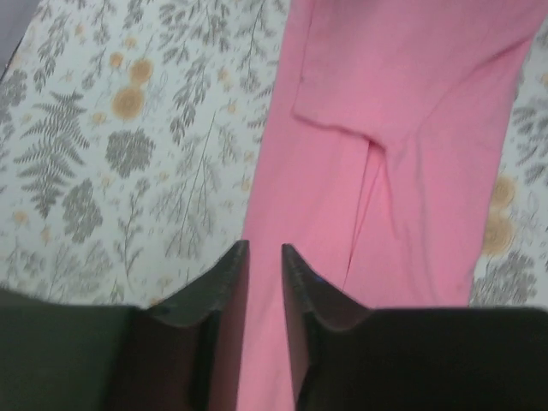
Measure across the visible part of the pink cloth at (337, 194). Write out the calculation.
Real size ~ 22.8 cm
Endpoints: (255, 177), (482, 224)
Size in pixels = sqrt((482 - 255)**2 + (224 - 177)**2) = 232 px
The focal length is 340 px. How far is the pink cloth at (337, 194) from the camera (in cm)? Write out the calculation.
Distance from the camera = focal length * real size / size in pixels = 340 * 22.8 / 232 = 33.4 cm
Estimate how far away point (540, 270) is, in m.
0.308
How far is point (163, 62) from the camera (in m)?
0.391
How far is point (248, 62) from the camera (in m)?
0.374
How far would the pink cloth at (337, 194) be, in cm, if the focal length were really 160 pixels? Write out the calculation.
Distance from the camera = focal length * real size / size in pixels = 160 * 22.8 / 232 = 15.7 cm
